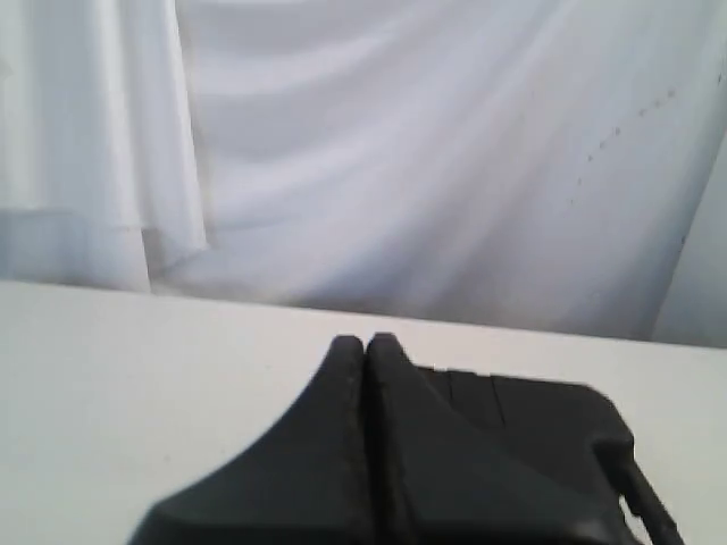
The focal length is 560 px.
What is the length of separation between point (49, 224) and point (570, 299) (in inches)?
31.08

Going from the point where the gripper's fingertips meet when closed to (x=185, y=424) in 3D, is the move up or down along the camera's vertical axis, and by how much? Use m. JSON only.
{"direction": "down", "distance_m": 0.122}

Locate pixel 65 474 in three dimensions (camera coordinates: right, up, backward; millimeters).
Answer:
(-222, -170, -424)

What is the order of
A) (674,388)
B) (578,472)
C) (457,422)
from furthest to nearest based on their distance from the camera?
(674,388) → (578,472) → (457,422)

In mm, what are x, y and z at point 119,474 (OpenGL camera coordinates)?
(-183, -172, -428)

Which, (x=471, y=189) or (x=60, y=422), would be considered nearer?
(x=60, y=422)

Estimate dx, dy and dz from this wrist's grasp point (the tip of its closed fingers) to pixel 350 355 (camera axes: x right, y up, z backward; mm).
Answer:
(-4, 12, 17)

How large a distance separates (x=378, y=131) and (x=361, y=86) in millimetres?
66

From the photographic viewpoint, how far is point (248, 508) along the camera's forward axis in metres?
0.056

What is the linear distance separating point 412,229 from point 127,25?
0.481 meters

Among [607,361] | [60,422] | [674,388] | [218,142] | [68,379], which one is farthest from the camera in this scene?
[218,142]

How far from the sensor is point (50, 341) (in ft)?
1.999

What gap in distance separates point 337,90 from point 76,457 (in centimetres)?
55.9

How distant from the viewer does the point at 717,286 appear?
81.3 cm

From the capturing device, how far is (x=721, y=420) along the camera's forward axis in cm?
56.2

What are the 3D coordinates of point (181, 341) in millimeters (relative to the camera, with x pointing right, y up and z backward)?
(-202, -105, -630)

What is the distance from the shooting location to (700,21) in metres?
0.748

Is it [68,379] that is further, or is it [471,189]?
[471,189]

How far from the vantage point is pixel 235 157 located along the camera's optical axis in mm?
841

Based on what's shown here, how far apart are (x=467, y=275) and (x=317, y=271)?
9.21 inches

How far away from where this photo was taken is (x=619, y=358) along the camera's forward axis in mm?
671

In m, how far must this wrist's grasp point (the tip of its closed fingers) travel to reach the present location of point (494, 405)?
0.364

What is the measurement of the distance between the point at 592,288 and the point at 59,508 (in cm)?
74.5

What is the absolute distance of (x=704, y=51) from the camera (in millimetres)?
758

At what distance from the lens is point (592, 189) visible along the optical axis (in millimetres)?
821

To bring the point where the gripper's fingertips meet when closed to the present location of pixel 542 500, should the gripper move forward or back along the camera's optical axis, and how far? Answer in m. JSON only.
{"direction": "back", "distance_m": 0.062}
